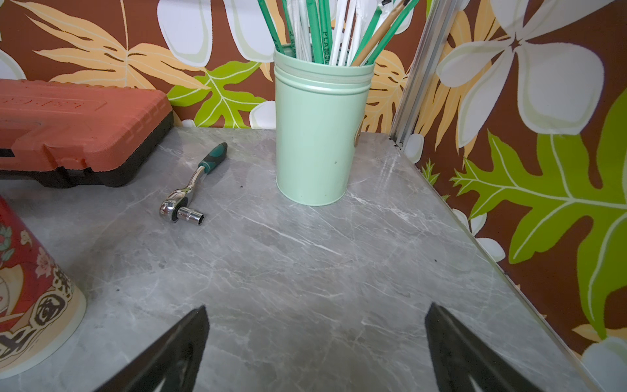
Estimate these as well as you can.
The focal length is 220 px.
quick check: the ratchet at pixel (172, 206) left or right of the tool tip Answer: left
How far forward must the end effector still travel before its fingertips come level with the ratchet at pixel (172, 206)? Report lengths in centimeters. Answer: 14.3
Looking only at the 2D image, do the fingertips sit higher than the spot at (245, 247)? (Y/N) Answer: N
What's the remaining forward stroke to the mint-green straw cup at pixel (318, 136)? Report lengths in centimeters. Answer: 17.1
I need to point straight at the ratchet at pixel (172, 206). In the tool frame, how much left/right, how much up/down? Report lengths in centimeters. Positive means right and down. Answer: -15.2, 2.8
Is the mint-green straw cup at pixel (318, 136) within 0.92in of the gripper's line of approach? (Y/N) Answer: N
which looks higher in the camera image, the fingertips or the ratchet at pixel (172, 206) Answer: the ratchet at pixel (172, 206)
